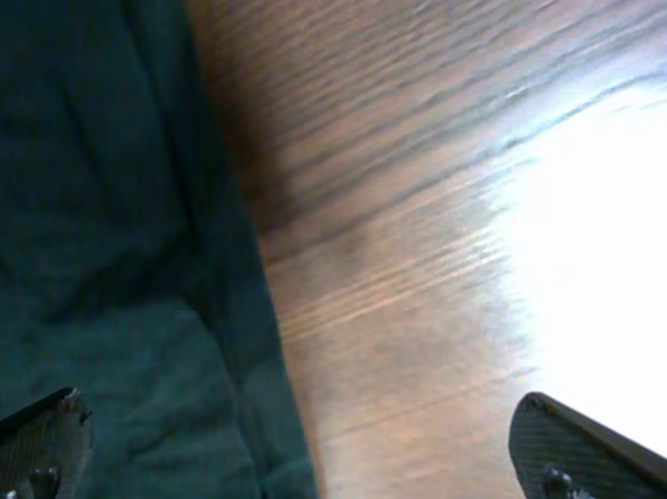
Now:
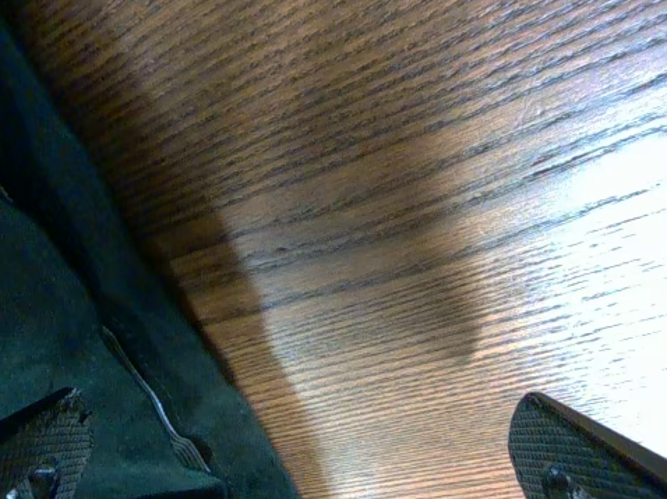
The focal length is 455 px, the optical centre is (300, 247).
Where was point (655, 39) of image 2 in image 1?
[425, 73]
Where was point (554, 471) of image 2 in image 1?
on the gripper
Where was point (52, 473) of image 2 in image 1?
on the gripper
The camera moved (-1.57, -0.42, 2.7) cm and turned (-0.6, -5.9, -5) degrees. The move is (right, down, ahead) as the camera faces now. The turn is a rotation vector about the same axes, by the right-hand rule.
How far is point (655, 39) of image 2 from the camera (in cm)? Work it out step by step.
Match in image 1: (425, 73)
Lens distortion: small
Corrected for the turn = (425, 73) rotated by (0.6, 5.9, 5) degrees = (493, 75)
Disparity in x = 493 - 655 = -162 px
Pixels from centre = 493 - 300 = 193 px
Depth = (focal length · move right - pixels from centre · move ahead) / disparity = (455 · (-1.57) - 193 · 2.7) / (-162) = (-714.35 - 521.1) / (-162) = -1235.45 / (-162) = 7.6 cm
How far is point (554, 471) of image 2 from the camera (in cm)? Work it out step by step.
Match in image 1: it moves with the camera, so can't triangulate
Depth by eye ≈ 8.1 cm
